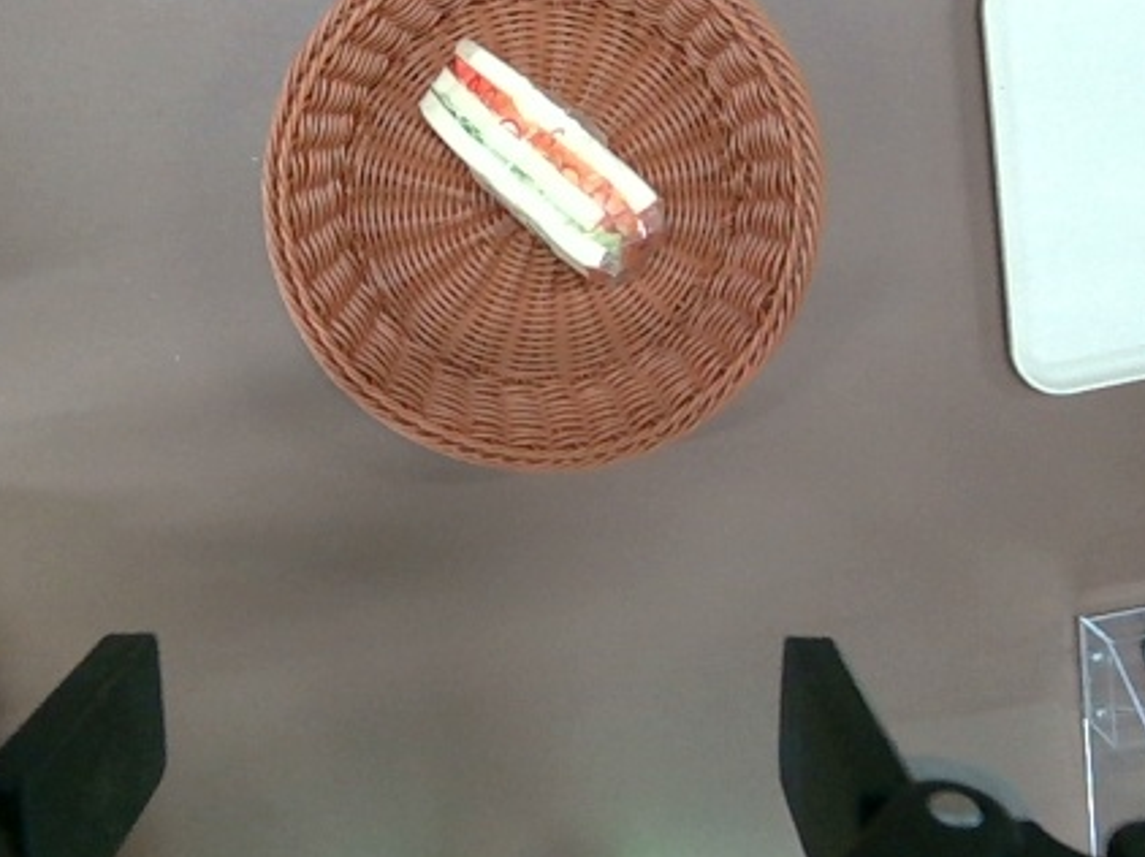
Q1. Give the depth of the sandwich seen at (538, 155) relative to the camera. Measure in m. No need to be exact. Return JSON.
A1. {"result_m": 0.50}

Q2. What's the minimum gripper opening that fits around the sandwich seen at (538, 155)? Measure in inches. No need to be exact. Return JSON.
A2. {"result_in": 2}

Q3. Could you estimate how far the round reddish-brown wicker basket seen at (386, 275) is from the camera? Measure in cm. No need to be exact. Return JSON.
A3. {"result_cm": 60}

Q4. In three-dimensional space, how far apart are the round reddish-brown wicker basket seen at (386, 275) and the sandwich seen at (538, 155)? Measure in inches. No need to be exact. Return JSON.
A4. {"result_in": 5}

